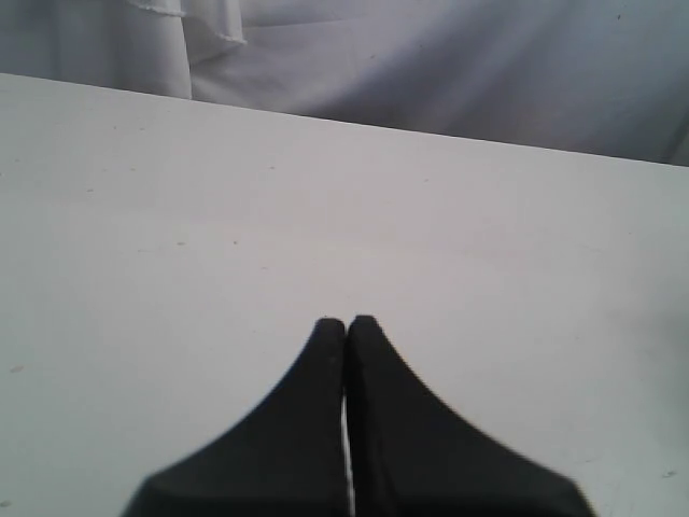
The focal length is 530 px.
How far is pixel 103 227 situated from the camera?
43.0 centimetres

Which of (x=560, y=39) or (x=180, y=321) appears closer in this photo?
(x=180, y=321)

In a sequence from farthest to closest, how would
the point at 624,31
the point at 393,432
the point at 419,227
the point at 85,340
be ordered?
the point at 624,31
the point at 419,227
the point at 85,340
the point at 393,432

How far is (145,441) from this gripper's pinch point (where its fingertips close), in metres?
0.209

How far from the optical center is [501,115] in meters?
0.858

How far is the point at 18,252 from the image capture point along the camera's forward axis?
0.394 m

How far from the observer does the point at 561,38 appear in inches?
31.18

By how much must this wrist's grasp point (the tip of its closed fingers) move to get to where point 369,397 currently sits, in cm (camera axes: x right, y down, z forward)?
(0.3, -0.7, -3.8)

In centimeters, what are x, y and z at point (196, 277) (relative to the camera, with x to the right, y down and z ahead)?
(-10.8, 3.2, 39.4)

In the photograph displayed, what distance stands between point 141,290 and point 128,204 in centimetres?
11.6

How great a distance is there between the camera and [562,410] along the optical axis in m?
0.333

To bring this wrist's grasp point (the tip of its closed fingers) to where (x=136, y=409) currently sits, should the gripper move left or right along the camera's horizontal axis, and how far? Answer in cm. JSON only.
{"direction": "left", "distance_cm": 11.7}

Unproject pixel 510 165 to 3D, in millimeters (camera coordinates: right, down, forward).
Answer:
(195, -81, 617)

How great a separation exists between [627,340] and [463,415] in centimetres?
15.8

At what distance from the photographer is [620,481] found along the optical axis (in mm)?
297

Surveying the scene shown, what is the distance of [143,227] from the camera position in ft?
1.430

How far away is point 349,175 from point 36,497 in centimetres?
38.3

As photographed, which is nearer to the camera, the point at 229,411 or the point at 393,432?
the point at 393,432

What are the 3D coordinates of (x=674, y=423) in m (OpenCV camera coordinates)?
(0.208, 0.118, 0.335)

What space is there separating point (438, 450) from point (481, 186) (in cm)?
52.4

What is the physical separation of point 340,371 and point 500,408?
10.56 inches

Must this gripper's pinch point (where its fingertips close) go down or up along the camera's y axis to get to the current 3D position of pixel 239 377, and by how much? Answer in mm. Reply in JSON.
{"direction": "down", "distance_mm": 55}

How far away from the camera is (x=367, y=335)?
106mm

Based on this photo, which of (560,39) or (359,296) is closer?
(359,296)

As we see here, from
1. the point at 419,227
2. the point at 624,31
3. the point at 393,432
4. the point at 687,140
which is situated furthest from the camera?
the point at 687,140

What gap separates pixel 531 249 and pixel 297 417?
44.0cm

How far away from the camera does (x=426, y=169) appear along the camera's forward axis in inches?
22.99
